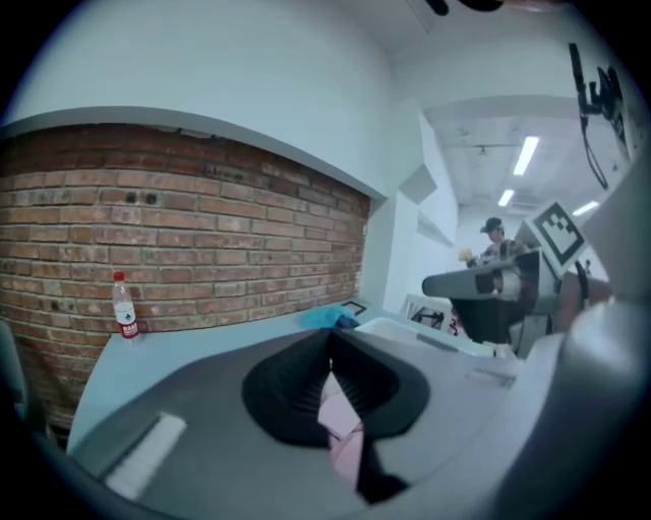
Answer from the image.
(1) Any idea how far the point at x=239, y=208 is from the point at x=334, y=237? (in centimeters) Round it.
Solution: 48
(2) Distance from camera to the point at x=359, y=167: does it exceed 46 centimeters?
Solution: Yes
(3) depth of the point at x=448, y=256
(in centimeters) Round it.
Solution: 359
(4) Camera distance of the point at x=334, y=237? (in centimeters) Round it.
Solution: 81
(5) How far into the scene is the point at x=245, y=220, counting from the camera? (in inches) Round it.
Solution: 20
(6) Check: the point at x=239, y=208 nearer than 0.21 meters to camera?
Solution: No
